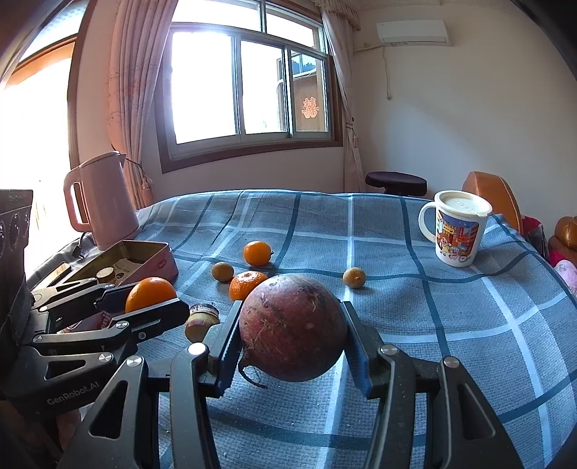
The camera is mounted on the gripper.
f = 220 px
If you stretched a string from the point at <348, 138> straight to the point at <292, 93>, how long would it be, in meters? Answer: Around 0.824 meters.
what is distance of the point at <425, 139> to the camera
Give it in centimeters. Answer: Around 175.7 centimeters.
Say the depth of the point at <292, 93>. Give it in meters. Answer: Around 1.557 meters.
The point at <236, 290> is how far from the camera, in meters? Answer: Around 0.224 meters.
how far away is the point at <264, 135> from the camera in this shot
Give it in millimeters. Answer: Around 1555 millimeters.
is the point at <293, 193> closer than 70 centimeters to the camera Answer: Yep.
